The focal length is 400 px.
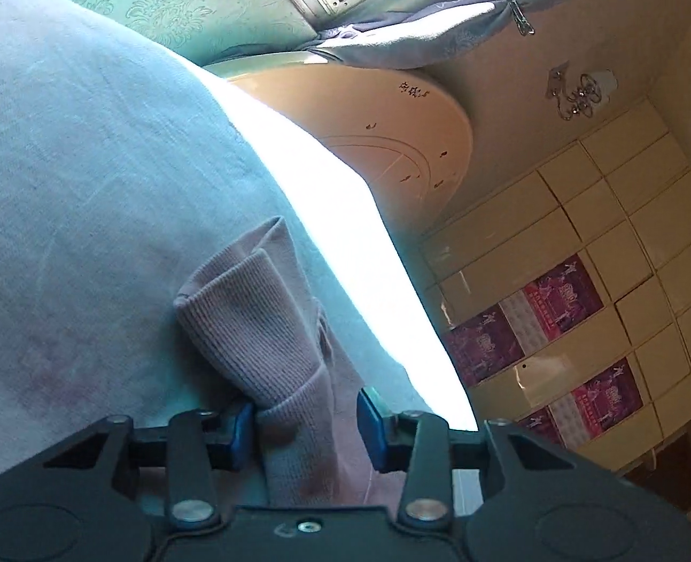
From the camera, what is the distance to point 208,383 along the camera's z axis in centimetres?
11.7

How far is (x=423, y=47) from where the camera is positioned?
66.4 centimetres

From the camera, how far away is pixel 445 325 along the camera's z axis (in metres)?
2.404

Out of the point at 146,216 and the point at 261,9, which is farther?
the point at 261,9

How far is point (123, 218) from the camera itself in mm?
109

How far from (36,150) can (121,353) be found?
64 mm

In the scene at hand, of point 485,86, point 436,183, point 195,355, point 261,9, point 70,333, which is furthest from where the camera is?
point 436,183

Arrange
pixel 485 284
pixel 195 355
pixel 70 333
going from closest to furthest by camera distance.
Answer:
pixel 70 333
pixel 195 355
pixel 485 284

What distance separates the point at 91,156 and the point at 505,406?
2547 millimetres

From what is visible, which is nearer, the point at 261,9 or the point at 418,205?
the point at 261,9

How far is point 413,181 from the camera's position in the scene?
4.504 feet

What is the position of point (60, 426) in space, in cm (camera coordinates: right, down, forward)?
(-6.8, 3.4, 7.3)

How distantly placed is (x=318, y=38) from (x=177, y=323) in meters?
0.713

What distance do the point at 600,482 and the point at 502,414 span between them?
2516mm

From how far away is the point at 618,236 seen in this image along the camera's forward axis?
2.036 m

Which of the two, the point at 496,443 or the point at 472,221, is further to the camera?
the point at 472,221

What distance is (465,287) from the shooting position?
2371 mm

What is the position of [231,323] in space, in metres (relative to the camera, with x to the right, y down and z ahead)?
(-0.034, 0.013, 0.116)

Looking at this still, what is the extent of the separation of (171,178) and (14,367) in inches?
3.62

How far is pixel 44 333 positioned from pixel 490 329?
245.1 cm

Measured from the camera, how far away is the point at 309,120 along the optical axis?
770 millimetres

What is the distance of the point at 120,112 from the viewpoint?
118 millimetres

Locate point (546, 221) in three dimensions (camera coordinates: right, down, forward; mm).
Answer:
(1231, -371, 2197)
